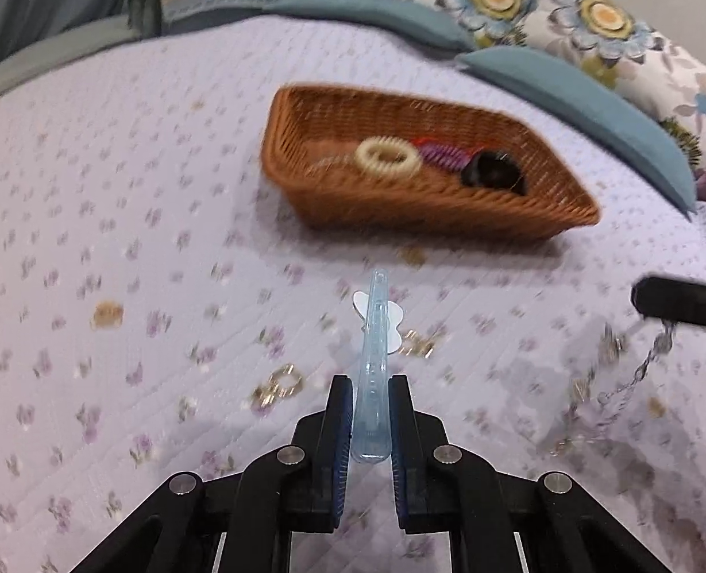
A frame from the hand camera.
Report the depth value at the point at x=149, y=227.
0.231 m.
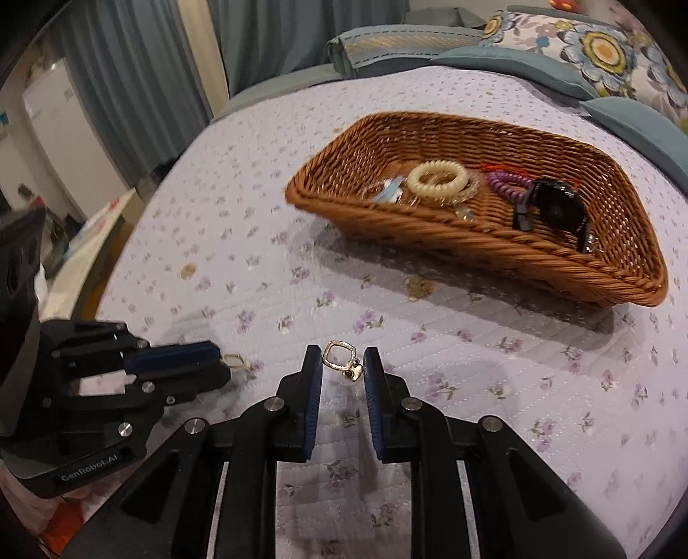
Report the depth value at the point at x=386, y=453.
0.067 m.
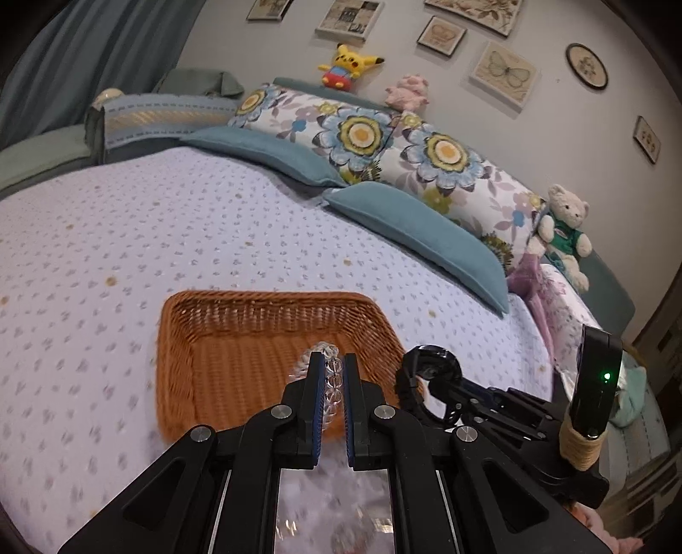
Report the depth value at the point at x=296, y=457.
0.065 m.
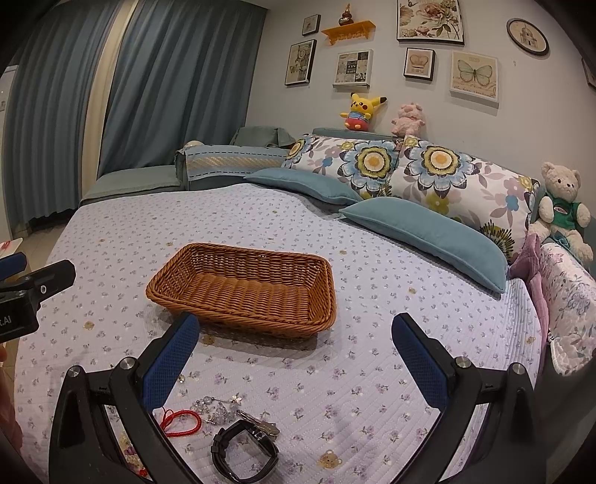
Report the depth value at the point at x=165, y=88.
1.583 m.
